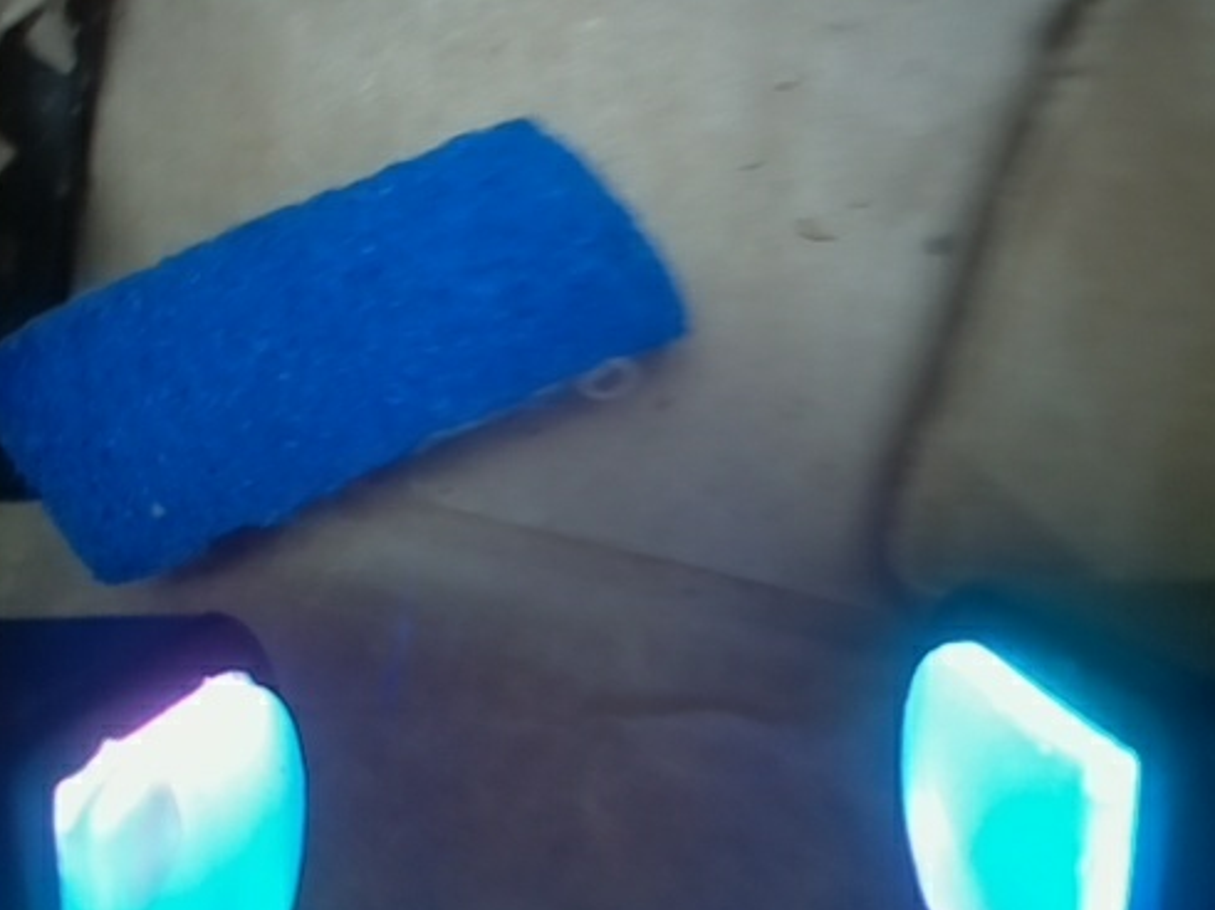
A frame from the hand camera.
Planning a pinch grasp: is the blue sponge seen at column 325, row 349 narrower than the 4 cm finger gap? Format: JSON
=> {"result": true}
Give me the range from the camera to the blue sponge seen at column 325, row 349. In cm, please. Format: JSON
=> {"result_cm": 7.6}
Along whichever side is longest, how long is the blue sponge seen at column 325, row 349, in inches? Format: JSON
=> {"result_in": 2.6}
